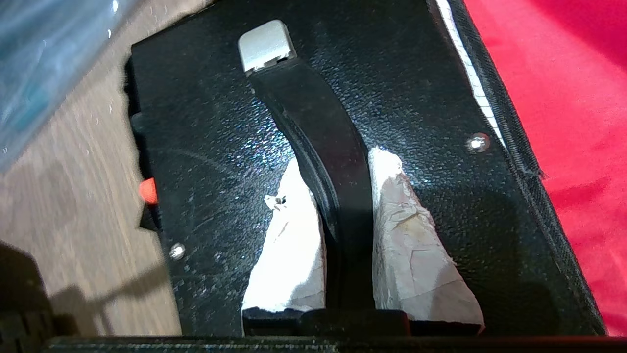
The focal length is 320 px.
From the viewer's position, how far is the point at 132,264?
0.430 meters

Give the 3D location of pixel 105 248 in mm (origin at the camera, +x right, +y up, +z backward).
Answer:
(-300, -100, -451)

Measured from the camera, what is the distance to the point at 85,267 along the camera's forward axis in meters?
0.457

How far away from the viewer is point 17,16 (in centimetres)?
43.3

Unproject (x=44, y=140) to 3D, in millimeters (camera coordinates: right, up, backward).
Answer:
(-408, 57, -475)

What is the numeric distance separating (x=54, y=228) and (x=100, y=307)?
0.150 meters

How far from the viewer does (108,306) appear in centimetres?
43.2

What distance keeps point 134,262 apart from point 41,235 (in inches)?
7.35

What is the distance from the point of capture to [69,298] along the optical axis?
1.494 ft

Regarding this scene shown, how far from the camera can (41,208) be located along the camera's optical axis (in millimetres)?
485

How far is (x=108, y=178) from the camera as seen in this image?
0.461 metres

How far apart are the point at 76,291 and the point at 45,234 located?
0.357 feet

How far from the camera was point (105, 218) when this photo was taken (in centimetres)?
45.8

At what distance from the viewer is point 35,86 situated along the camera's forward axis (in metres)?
0.459

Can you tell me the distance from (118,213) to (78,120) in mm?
157

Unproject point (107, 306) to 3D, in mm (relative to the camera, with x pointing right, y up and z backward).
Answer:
(-287, -176, -433)

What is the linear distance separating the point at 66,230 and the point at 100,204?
7.3 cm

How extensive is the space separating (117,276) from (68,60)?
1.056ft
